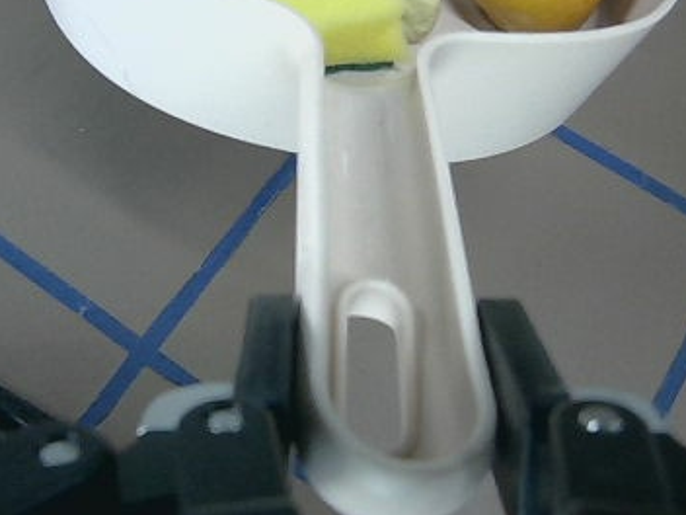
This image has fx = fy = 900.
1. From the camera, how far is the spot at (2, 92) (cm)?
51.5cm
2. From the camera, how far is the spot at (55, 490) (cm)?
9.9cm
3. From the camera, how far is the spot at (552, 209) (cm)?
53.0cm
4. From the camera, how far is the spot at (230, 359) (cm)?
48.6cm
5. From the camera, how far is the spot at (353, 18) (cm)?
24.3cm
6. From the camera, how far is the spot at (110, 125) (cm)?
51.3cm
7. Guess how far the spot at (178, 285) is from the lens. Answer in cm.
48.6cm
